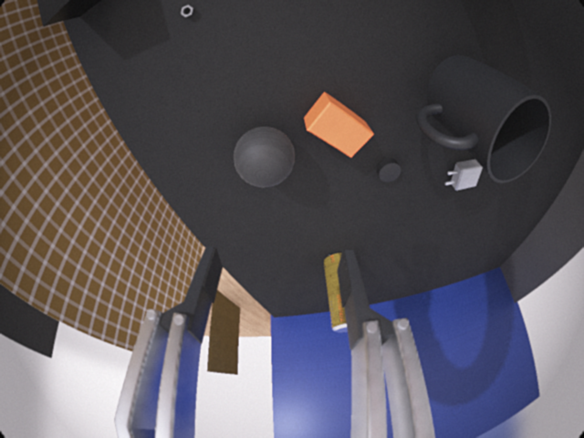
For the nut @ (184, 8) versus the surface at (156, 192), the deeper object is the surface at (156, 192).
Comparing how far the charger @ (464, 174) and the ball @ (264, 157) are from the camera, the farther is the charger.
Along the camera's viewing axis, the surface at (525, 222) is 36.6 cm out.
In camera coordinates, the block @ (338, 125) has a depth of 17.7 cm.
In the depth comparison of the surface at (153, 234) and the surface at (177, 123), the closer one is the surface at (177, 123).
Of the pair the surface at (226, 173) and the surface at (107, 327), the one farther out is the surface at (107, 327).
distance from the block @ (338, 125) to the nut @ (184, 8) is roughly 16.7 cm
